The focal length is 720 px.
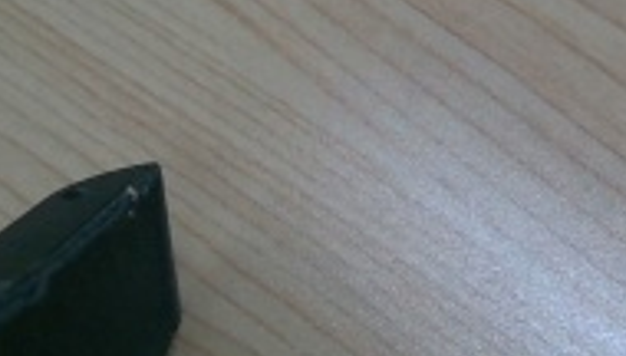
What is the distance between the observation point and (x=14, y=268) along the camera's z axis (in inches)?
2.61

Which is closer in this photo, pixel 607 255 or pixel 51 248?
pixel 51 248

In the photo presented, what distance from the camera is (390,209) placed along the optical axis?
104 millimetres

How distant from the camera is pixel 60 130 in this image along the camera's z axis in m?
0.12

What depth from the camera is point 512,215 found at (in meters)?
0.10

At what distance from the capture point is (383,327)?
98 millimetres

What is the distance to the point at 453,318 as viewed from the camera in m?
0.10

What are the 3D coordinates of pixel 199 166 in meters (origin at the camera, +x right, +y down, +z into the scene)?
(-0.016, -0.002, 0.113)

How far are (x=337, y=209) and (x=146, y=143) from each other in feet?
0.10

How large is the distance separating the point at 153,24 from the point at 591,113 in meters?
0.07

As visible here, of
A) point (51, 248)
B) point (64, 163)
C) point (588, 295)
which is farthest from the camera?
point (64, 163)

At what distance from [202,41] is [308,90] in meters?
0.02

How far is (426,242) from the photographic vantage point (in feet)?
0.33

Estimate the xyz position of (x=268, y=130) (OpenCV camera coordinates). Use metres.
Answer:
(-0.006, -0.007, 0.113)

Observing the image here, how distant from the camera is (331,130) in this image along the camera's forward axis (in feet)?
0.37

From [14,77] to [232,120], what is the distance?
0.122 ft

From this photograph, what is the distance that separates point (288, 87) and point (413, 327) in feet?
0.14

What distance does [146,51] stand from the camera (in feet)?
0.41

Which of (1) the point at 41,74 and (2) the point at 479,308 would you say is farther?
(1) the point at 41,74

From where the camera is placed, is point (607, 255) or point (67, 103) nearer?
point (607, 255)

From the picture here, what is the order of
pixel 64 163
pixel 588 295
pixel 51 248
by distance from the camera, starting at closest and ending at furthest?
pixel 51 248
pixel 588 295
pixel 64 163

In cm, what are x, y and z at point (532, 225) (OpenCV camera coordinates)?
(3.1, 0.7, 9.9)

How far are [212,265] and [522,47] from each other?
0.189ft
